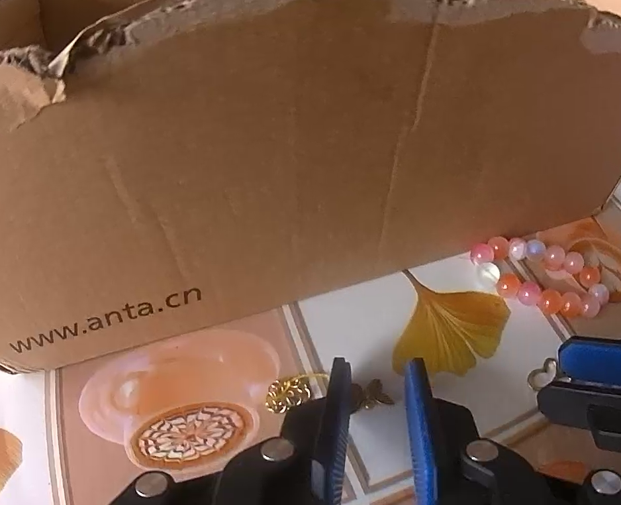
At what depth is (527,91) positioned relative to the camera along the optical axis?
102 mm

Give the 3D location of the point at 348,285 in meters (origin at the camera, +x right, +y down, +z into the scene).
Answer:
(0.014, 0.012, 0.152)

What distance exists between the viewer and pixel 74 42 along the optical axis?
5.9 centimetres

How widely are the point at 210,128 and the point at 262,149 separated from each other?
1.5cm

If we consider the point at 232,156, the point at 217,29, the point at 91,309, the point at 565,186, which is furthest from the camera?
the point at 565,186

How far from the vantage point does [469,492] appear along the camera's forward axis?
6.5cm

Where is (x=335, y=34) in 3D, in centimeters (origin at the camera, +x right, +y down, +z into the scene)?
(0.4, -4.6, 7.7)

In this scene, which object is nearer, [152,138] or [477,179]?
[152,138]

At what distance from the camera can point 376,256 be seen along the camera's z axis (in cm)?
14.4

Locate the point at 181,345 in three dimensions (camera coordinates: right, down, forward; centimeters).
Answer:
(-4.7, 3.2, 13.9)

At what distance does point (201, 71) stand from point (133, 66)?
0.014m

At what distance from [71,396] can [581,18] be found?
0.678ft

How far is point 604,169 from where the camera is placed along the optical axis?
0.148 metres

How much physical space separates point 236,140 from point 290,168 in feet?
0.058

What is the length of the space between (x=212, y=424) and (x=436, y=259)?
0.105m

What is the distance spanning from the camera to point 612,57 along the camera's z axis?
0.319 ft

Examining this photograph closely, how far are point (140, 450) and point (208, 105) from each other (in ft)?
0.344

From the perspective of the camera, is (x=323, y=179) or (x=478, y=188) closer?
(x=323, y=179)

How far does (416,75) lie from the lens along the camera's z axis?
90 millimetres

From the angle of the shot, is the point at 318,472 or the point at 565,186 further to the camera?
the point at 565,186

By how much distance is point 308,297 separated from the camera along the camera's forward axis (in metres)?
0.151

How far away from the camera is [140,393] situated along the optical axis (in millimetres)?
127

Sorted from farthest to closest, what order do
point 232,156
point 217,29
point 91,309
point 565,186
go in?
point 565,186, point 91,309, point 232,156, point 217,29
